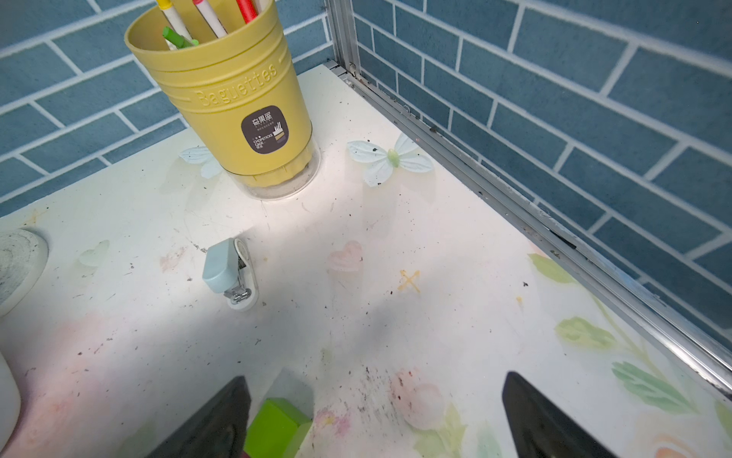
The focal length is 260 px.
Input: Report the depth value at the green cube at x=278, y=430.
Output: About 17.2 centimetres from the camera.
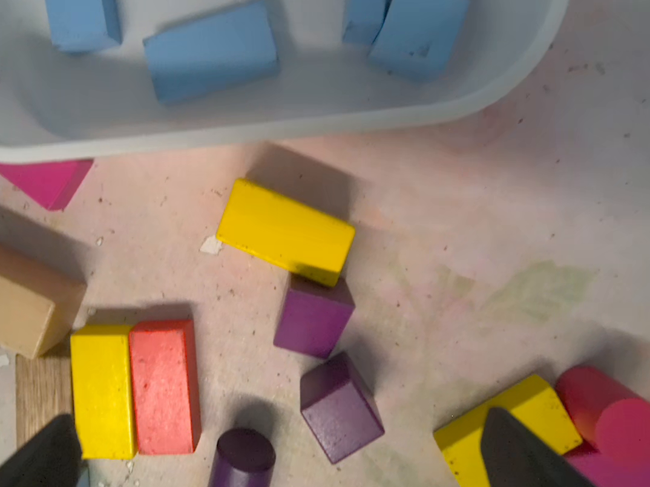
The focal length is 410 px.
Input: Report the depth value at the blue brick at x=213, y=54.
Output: About 19.0 centimetres from the camera.
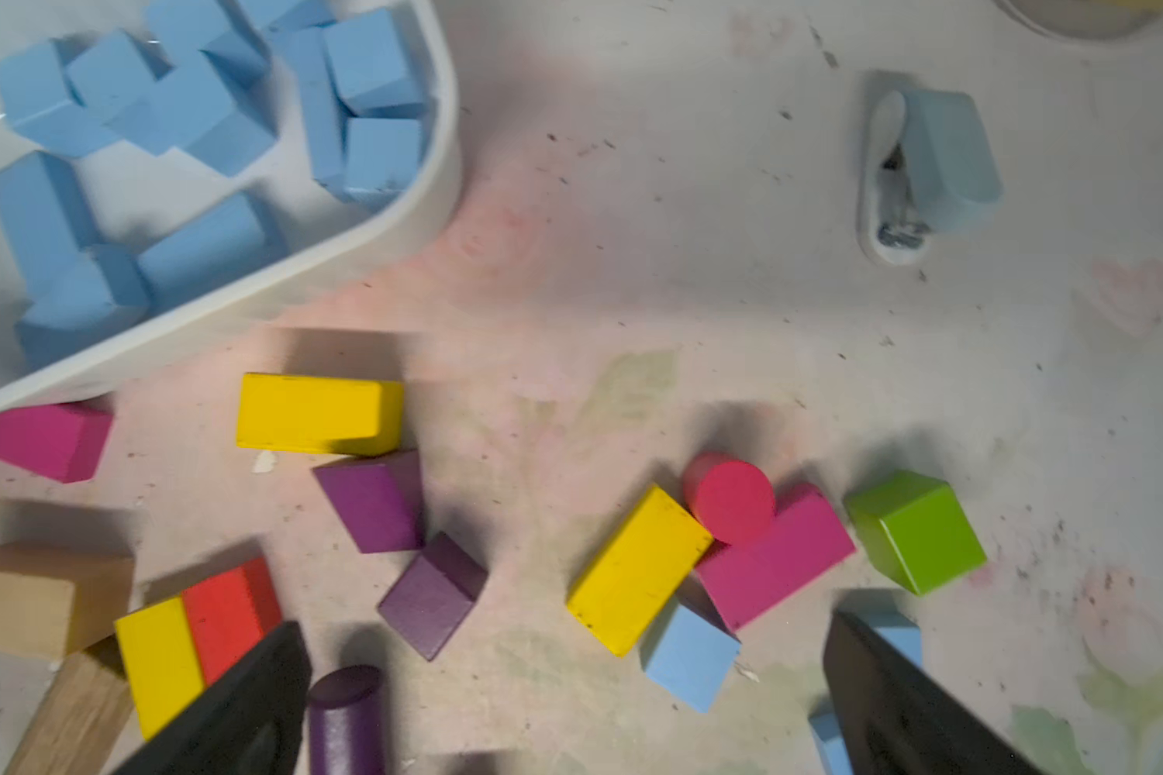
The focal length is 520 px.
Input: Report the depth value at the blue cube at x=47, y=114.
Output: About 22.8 centimetres from the camera.
